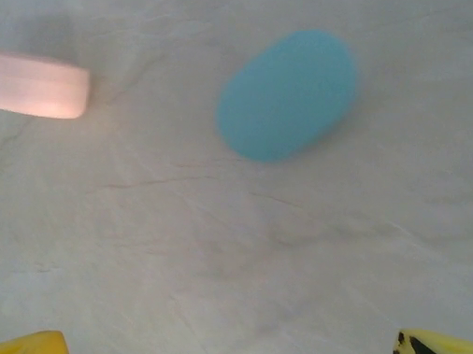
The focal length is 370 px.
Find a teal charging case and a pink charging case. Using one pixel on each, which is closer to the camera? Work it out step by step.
Teal charging case: at (285, 93), depth ≈ 14.5 cm
Pink charging case: at (27, 84), depth ≈ 16.6 cm
Depths: 14.5 < 16.6
Closer: teal charging case
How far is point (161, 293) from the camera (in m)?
0.19
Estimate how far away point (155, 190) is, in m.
0.19
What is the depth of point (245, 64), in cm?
17.3
